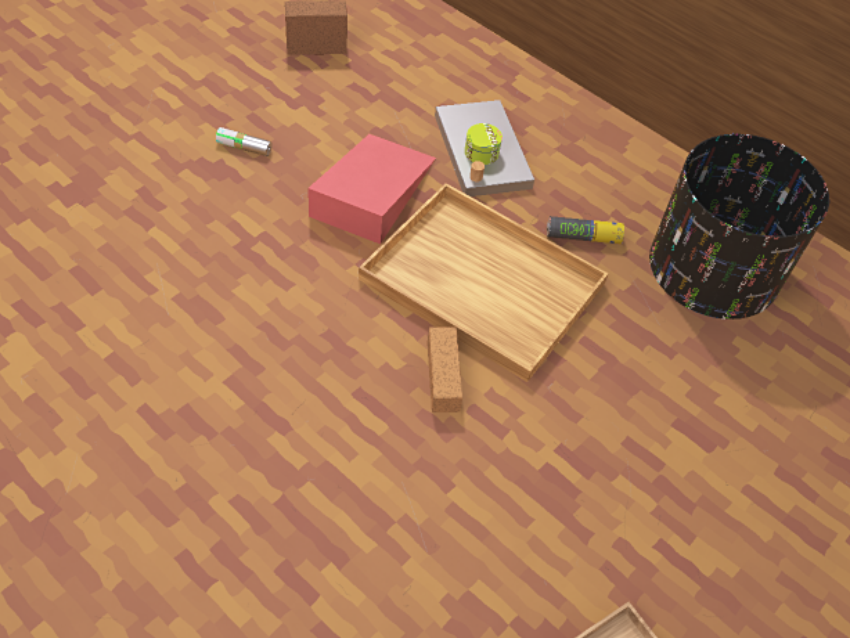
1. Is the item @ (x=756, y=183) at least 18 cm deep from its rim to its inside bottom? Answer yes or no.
no
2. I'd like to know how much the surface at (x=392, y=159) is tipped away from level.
16 deg
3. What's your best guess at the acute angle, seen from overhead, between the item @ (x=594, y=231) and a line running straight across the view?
3 deg
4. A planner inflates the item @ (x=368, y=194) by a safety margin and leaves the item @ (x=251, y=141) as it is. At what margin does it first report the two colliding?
7 cm
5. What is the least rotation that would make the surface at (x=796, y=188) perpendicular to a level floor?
0 deg
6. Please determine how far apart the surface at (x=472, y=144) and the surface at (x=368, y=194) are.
11 cm
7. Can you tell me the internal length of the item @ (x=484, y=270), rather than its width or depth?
16 cm
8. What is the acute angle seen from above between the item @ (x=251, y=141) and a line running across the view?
17 deg
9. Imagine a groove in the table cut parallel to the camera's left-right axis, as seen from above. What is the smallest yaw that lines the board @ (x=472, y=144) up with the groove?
76 deg
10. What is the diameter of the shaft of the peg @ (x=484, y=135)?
3 cm
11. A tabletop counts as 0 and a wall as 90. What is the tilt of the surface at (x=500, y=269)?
0 deg
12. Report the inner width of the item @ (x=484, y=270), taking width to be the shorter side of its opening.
12 cm
